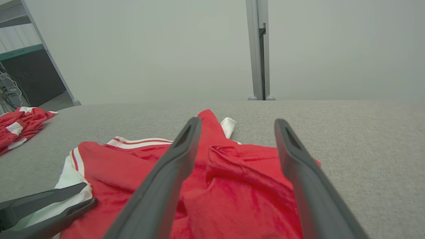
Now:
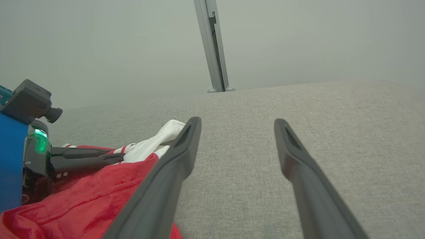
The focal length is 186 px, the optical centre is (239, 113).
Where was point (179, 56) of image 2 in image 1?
[226, 64]
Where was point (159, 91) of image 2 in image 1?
[203, 94]
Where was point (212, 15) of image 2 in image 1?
[263, 27]
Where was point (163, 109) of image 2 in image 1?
[218, 112]
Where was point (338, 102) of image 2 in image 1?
[396, 122]
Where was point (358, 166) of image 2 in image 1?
[423, 188]
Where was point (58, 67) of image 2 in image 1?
[119, 65]
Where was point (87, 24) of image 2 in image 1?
[149, 30]
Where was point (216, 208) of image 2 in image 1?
hidden
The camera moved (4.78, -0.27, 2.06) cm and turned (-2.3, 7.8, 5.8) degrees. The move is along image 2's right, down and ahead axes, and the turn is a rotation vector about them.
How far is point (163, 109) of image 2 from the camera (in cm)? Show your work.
In image 1: (218, 112)
Lens distortion: small
Without the rotation = (218, 112) rotated by (2.3, -7.8, -5.8) degrees = (191, 108)
Shift in x = 191 - 163 = 28 px
Pixels from centre = 191 - 239 = -48 px
Depth = (focal length * move right - pixels from centre * move ahead) / shift = (186 * 4.78 - (-48) * 2.06) / 28 = (889.08 - (-98.88)) / 28 = 987.96 / 28 = 35.3 cm
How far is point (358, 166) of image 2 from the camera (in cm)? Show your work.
In image 1: (423, 188)
Lens distortion: too large to triangulate
Depth ≈ 19.2 cm
